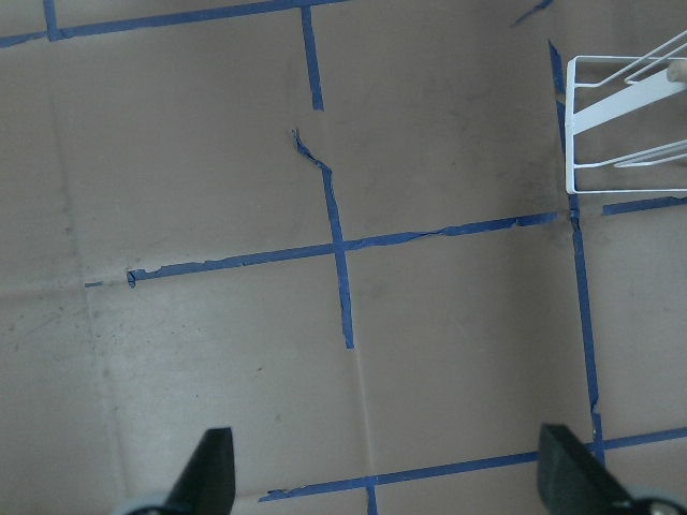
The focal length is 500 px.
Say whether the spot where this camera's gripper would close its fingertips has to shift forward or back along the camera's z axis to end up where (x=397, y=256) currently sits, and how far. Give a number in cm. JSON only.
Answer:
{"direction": "forward", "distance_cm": 33.0}

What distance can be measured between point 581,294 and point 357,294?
224 millimetres

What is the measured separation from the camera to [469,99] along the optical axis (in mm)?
484

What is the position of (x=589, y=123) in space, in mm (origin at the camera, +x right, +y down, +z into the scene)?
(216, -118, 446)

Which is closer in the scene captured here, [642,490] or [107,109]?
[107,109]

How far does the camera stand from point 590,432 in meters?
0.51

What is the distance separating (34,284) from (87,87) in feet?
0.65

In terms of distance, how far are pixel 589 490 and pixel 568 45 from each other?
47.9cm

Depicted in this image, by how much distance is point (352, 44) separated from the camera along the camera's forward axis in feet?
1.57

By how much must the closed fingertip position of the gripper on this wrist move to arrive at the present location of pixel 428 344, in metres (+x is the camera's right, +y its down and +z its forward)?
(0.068, 0.030, 0.335)

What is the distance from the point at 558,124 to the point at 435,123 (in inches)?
4.82

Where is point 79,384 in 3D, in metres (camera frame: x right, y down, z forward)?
(-0.265, 0.128, 0.486)

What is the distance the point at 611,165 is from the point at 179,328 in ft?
1.49

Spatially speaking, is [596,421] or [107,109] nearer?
[107,109]

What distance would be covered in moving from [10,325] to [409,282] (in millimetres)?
392

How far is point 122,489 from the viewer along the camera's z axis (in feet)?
1.61

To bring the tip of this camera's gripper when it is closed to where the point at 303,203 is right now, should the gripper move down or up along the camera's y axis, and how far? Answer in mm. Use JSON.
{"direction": "up", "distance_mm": 110}

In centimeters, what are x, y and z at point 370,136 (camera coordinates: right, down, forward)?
(2.0, -11.5, 48.3)

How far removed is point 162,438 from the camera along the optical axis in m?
0.49

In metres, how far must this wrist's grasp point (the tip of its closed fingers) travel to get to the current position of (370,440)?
0.36

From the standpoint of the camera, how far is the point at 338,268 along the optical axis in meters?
0.49

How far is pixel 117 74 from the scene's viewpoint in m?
0.47

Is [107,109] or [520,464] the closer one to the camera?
[107,109]

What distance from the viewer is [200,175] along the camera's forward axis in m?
0.48

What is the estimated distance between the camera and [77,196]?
18.76 inches
